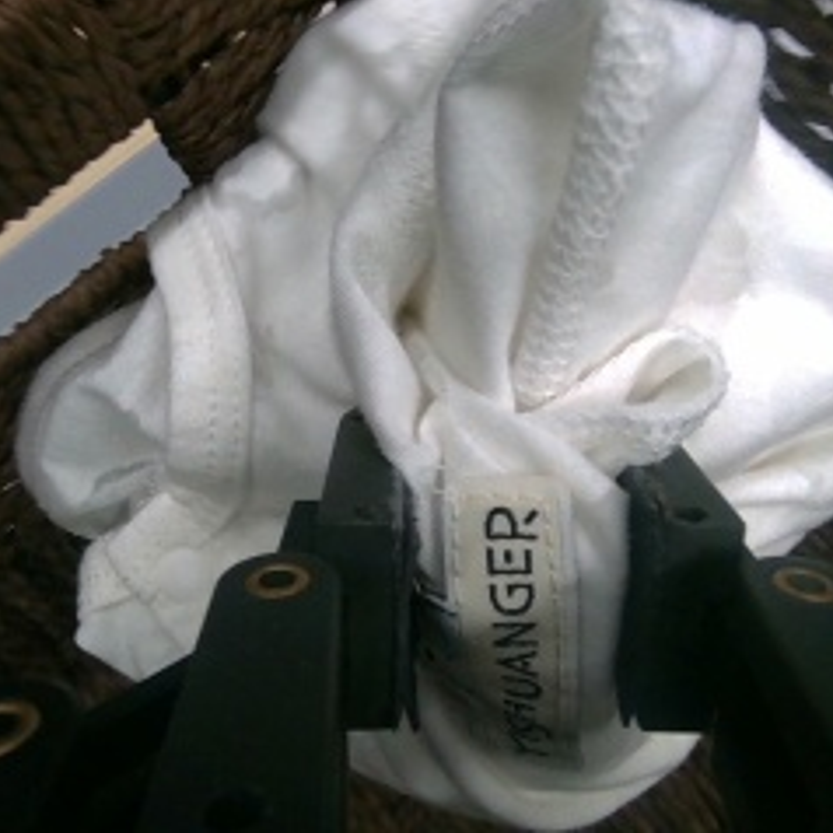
Depth estimate for the sewn label, please. I need it in inches. Answer: 3.3
For this image, determine the depth of the cloth. I need it in inches. Answer: 3.4
In this image, is the sewn label narrower than 1 inch? Answer: Yes.
How distant is the cloth located at [523, 253] from the sewn label located at [505, 512], in inches? Answer: 1.1
